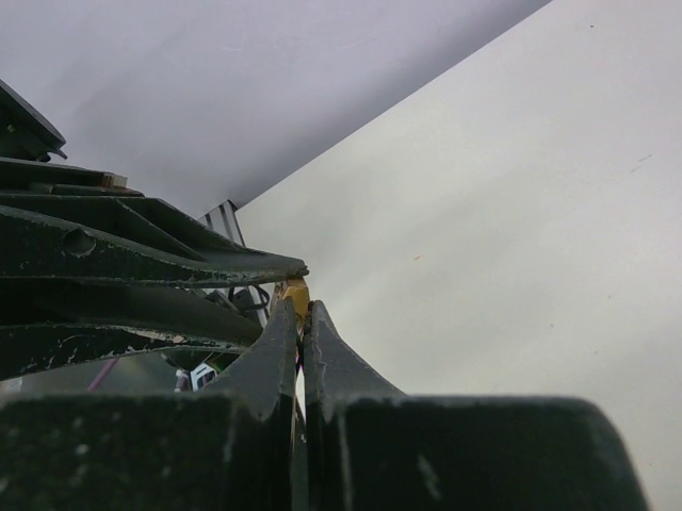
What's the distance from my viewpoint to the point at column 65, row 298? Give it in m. 0.140
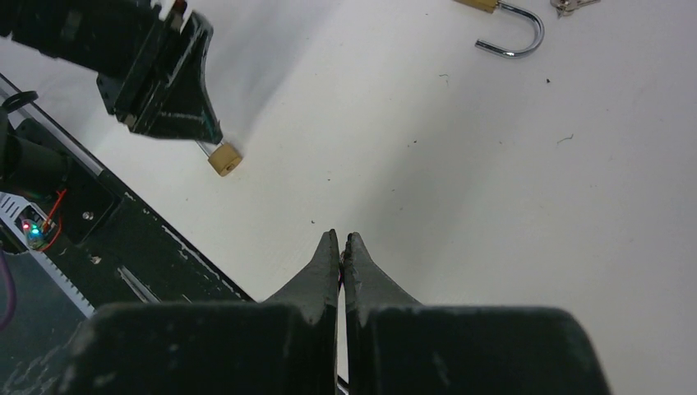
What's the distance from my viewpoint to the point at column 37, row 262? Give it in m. 0.414
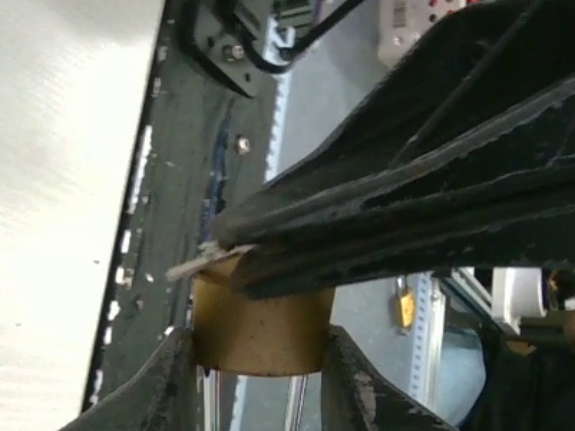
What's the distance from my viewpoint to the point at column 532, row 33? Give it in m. 0.121
